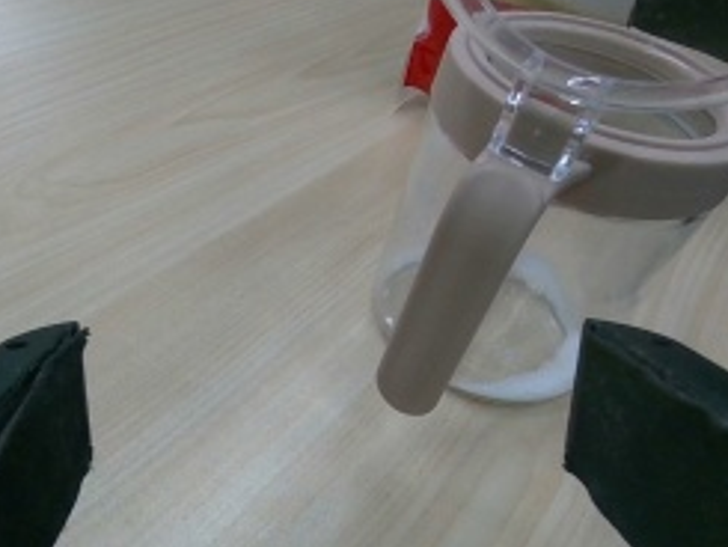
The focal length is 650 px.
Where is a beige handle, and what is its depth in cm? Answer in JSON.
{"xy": [500, 197], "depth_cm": 13.2}
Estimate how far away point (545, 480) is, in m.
0.188
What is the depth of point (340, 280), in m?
0.237
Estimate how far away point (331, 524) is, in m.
0.170
